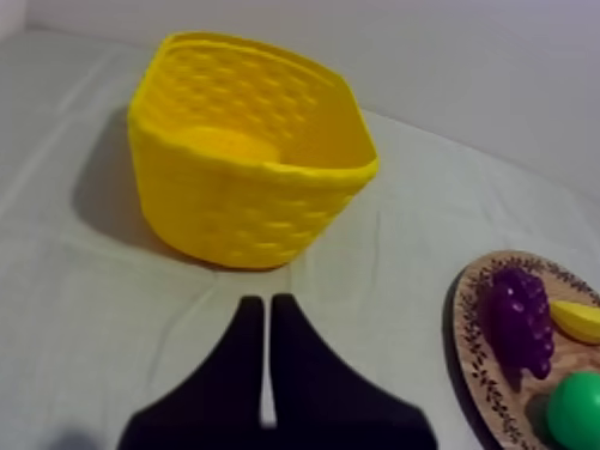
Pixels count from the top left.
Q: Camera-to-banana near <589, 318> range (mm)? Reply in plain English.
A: The camera sees the banana near <589, 318> at a depth of 444 millimetres.
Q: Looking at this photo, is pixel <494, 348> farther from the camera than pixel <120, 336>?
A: Yep
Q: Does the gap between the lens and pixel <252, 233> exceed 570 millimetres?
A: Nope
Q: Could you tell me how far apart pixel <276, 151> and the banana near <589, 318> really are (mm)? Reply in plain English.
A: Going straight from pixel <276, 151> to the banana near <589, 318> covers 419 millimetres.
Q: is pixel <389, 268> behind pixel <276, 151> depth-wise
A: Nope
